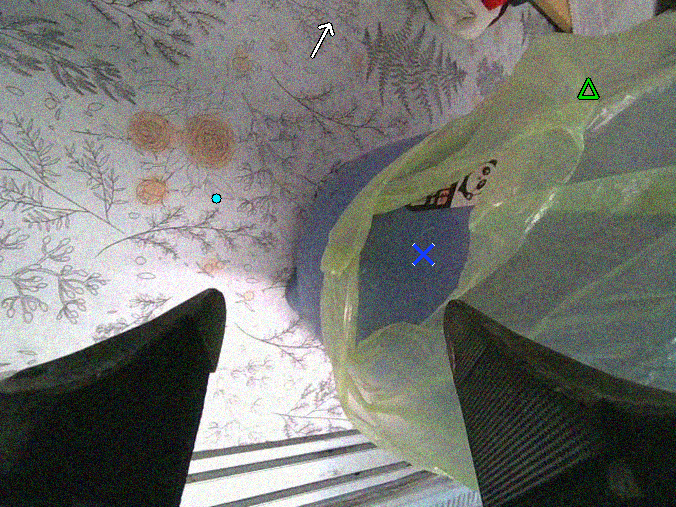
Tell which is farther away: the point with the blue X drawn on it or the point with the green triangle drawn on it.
point with the blue X drawn on it
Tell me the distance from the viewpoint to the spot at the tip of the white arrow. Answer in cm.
35.1
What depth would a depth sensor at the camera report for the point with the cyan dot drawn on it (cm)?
30.6
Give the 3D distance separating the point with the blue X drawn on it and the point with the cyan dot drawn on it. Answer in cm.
17.4
